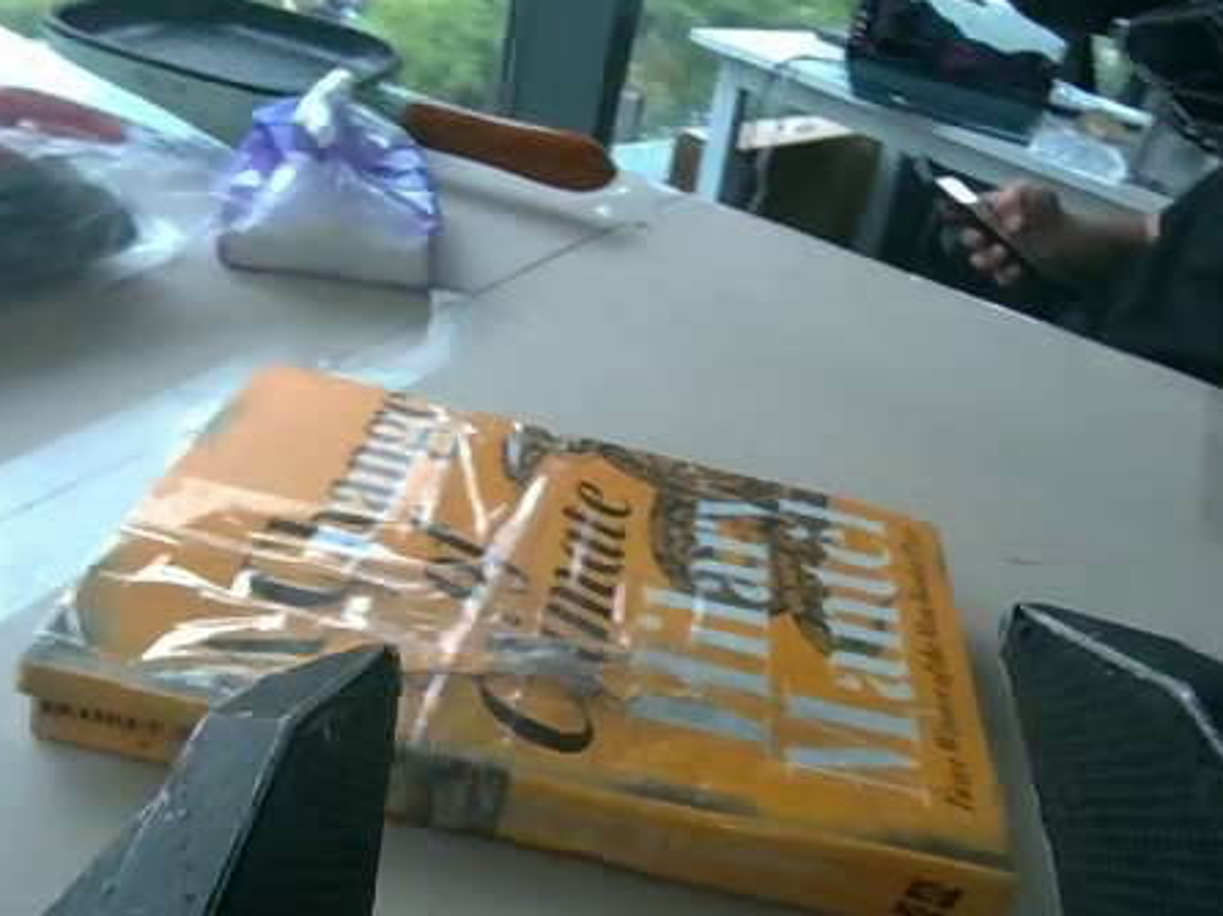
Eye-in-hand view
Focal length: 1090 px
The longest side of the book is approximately 0.223 m.
